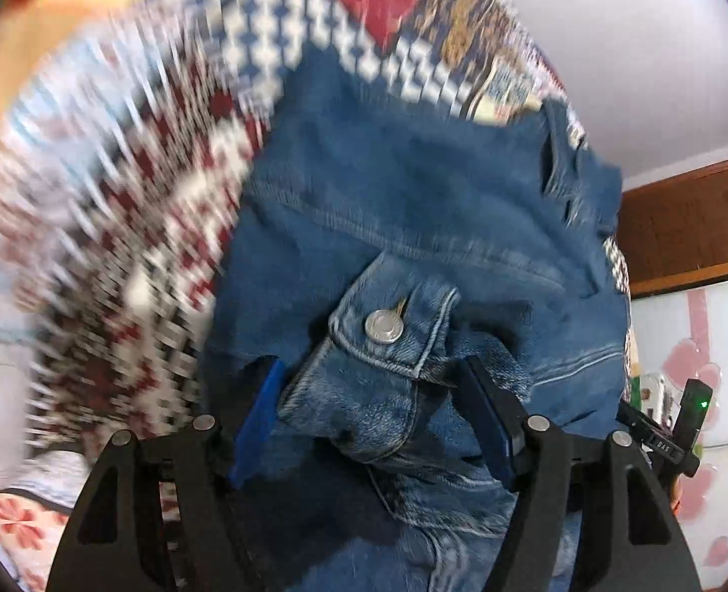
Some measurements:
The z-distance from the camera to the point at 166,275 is 10.2 cm.
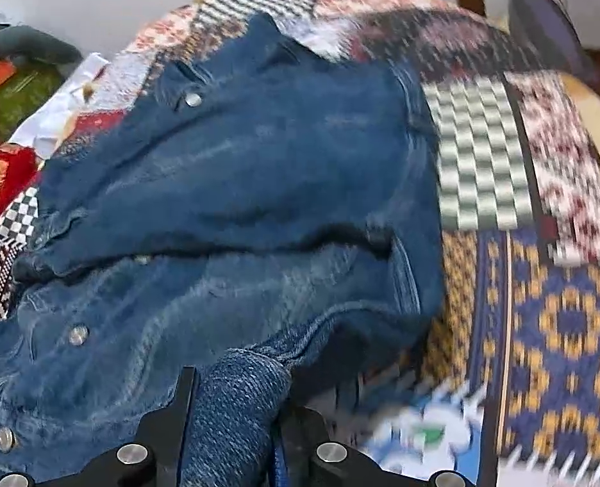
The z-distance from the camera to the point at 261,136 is 33.9 cm.
